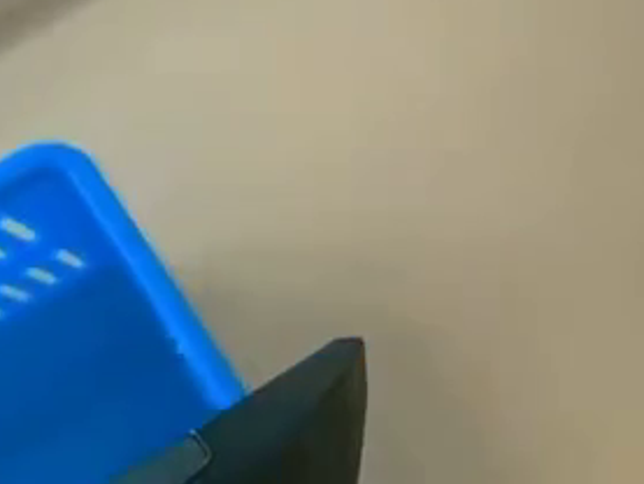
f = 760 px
(1) In this picture, how far from the camera is pixel (215, 1)? No need to be exact. Say it as you would aloud.
Solution: Nine inches.
(2) What's the range from the camera to pixel (149, 329)? No need to be exact. Say it as you would aloud.
Solution: Eight inches.
(3) How far away from the viewer does pixel (287, 24) sit? No need to be exact. Say it as you would aloud.
Solution: Nine inches.
(4) What distance separates pixel (352, 103) from the camera? No need to be exact. Say it as you would aloud.
Solution: Eight inches.
(5) Estimate how far from the lens pixel (161, 401) is. No need to be exact. Say it as you would aloud.
Solution: Eight inches.
